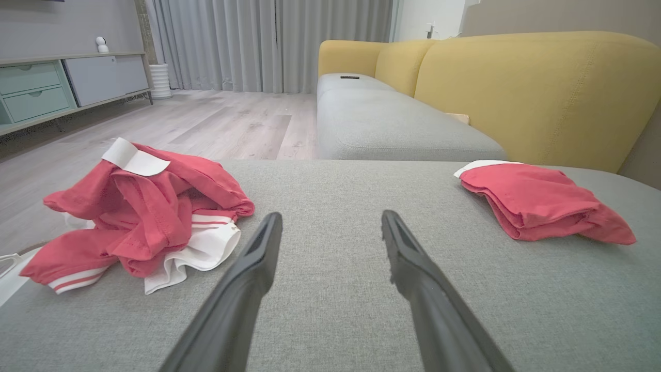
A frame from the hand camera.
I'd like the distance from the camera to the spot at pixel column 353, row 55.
roughly 106.5 in

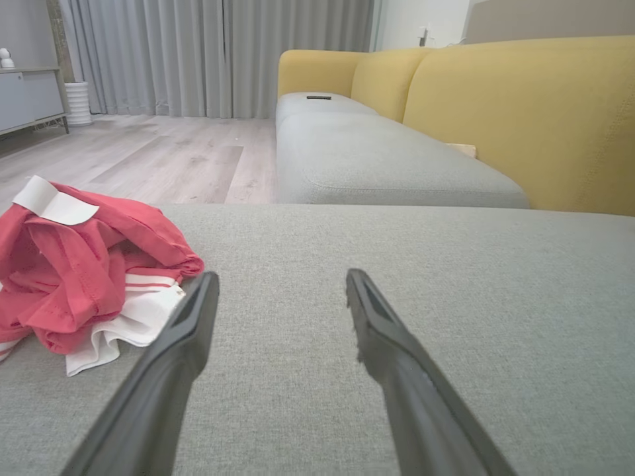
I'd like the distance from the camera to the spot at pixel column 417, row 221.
roughly 18.5 in

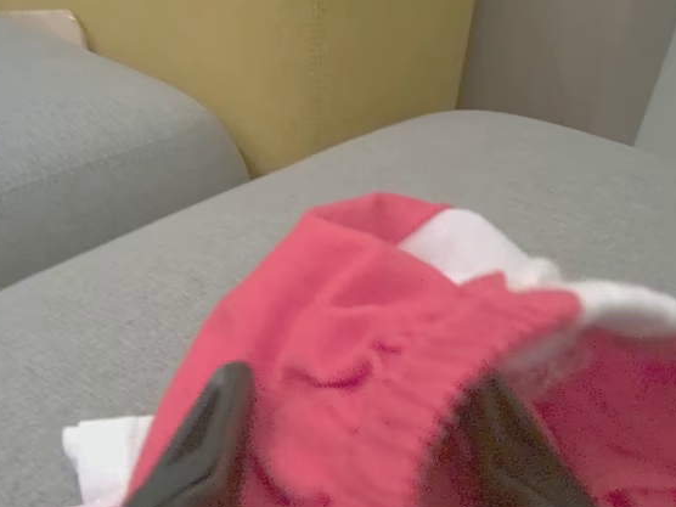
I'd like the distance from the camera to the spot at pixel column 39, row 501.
roughly 7.5 in

